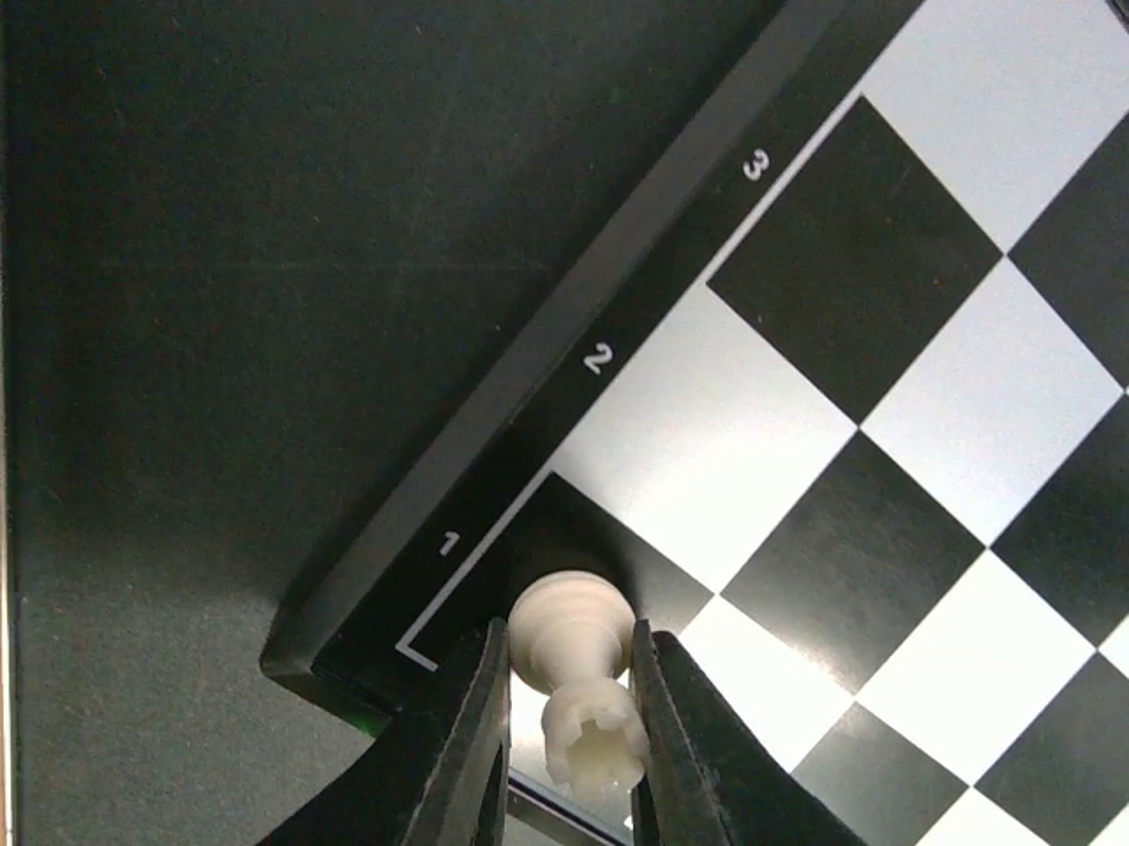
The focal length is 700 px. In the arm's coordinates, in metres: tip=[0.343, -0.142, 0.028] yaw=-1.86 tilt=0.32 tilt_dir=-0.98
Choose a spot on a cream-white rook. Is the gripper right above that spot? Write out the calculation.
Cream-white rook: pixel (581, 677)
Going straight down, the gripper lands at: (572, 666)
Offset right in the image ≈ -0.002 m
Offset up in the image ≈ 0.006 m
Image right, in the arm's axes = (cos(yaw), sin(yaw)) = (cos(-1.86), sin(-1.86)) = (-0.285, -0.958)
Image up, in the arm's axes = (-sin(yaw), cos(yaw)) = (0.958, -0.285)
Move = offset right × image right + offset up × image up = -0.002 × (-0.285, -0.958) + 0.006 × (0.958, -0.285) = (0.006, 0.000) m
Target = tip + move = (0.343, -0.142) + (0.006, 0.000) = (0.349, -0.142) m
Length of the move = √(0.006² + 0.000²) = 0.006 m
Lined up (within 0.02 m)? 0.006 < 0.02, so yes
